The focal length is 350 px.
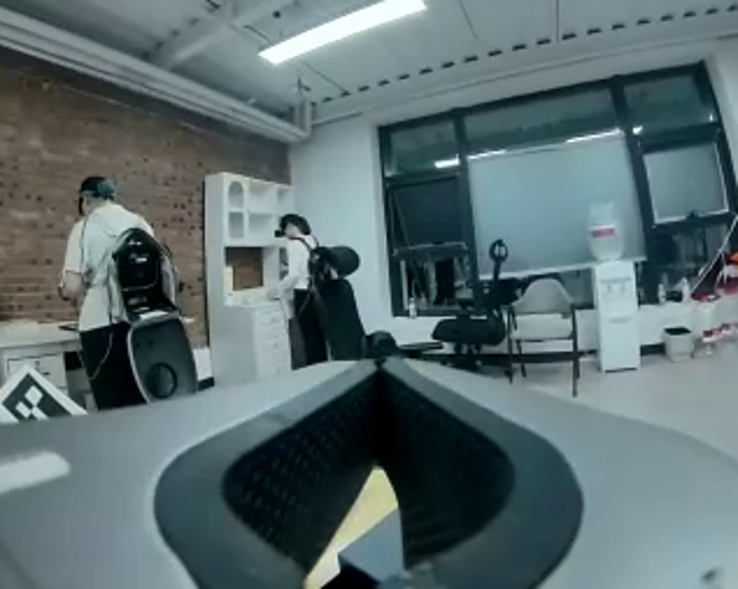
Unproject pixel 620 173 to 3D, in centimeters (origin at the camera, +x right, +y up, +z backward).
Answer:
(234.7, 98.7, -268.9)

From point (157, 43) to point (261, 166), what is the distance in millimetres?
1691

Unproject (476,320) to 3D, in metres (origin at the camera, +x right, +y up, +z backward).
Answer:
(0.836, -0.221, -2.767)

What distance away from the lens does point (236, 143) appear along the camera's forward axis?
3233mm

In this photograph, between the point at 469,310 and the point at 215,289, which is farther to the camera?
the point at 469,310

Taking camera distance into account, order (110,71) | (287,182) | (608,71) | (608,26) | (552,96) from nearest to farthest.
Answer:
1. (110,71)
2. (608,26)
3. (608,71)
4. (552,96)
5. (287,182)

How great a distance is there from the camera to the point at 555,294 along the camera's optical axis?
2583 millimetres

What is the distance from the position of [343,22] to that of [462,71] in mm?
1679

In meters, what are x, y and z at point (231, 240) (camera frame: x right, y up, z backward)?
(-1.197, 0.426, -2.939)

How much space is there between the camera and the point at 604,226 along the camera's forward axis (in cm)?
235.2

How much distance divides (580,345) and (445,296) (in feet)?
4.508

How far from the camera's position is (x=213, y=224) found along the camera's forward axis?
292.5 centimetres

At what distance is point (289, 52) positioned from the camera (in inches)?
75.04

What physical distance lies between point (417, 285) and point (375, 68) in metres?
2.270

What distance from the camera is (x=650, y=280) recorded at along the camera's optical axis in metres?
2.705

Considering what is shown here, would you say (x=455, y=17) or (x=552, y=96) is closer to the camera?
(x=455, y=17)

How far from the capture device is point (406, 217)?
3.737m

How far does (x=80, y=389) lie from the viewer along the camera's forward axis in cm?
205.0

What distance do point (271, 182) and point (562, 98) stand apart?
3.098m

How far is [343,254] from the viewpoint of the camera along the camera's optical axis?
1.571m

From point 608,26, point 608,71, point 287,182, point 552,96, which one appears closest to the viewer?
point 608,26

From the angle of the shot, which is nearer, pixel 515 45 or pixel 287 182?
pixel 515 45

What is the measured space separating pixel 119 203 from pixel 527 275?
11.800ft
